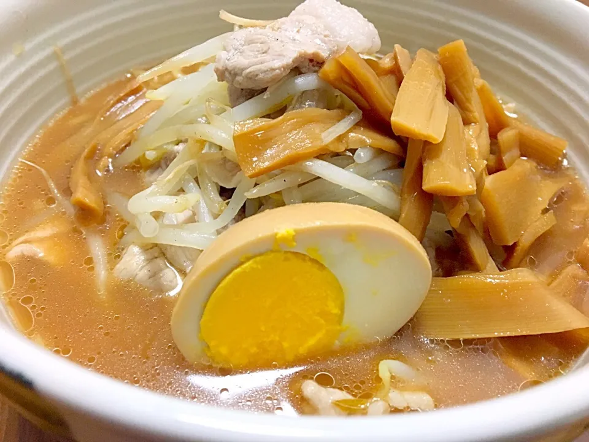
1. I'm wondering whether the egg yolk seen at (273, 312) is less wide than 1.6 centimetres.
Nope.
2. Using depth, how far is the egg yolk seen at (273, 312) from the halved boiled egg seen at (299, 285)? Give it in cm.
About 0.8 centimetres, straight-line.
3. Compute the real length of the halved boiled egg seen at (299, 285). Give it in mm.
It's 55 millimetres long.
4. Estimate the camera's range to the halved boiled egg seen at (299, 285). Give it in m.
Looks like 0.167 metres.
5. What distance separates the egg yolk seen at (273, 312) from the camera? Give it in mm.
Maybe 169 millimetres.
